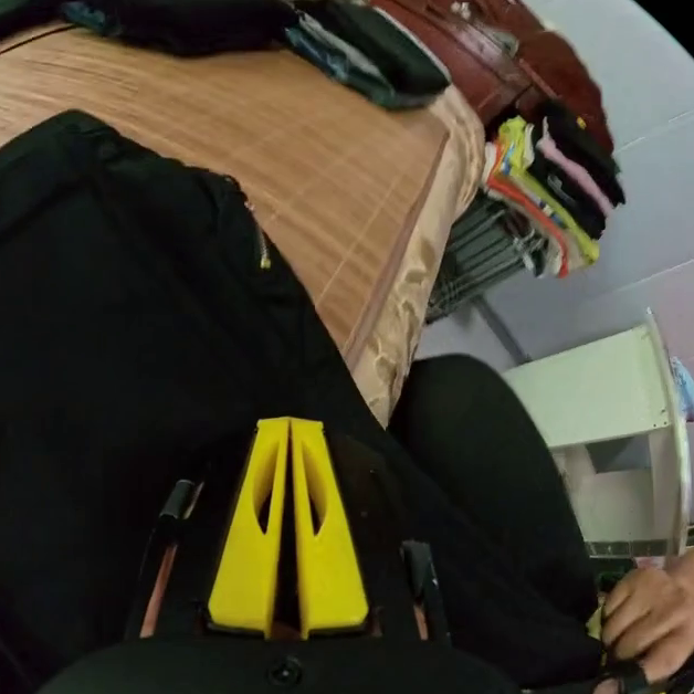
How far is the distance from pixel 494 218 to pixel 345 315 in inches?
33.34

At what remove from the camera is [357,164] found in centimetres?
37.3

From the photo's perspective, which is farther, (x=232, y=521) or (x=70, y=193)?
(x=70, y=193)

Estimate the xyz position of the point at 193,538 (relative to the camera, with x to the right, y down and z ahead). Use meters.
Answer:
(-0.037, 0.046, 0.060)

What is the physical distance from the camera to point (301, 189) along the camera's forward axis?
0.950 ft

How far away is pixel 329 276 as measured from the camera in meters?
0.259

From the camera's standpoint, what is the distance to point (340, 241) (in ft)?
0.937

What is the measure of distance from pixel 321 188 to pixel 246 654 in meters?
0.348

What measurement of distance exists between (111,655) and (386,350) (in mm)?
260

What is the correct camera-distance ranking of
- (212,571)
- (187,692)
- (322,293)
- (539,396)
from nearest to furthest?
(187,692) → (212,571) → (322,293) → (539,396)

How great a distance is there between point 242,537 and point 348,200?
32.9 centimetres

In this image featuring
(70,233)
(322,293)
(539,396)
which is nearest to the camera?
(70,233)

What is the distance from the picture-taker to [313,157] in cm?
32.8

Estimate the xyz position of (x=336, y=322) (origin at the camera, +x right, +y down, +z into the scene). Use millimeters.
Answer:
(-8, -19, 244)

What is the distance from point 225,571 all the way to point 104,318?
0.138m

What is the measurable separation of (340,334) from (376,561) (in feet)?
0.629

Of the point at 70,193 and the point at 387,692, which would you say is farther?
the point at 70,193

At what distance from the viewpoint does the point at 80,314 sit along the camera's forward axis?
121mm

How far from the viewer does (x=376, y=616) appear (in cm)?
5.1

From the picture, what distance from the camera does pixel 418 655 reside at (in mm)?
38

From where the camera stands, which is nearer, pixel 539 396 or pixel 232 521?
pixel 232 521

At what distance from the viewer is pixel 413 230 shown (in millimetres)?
375

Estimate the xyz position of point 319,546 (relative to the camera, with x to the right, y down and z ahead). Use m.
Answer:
(-0.005, 0.048, 0.066)
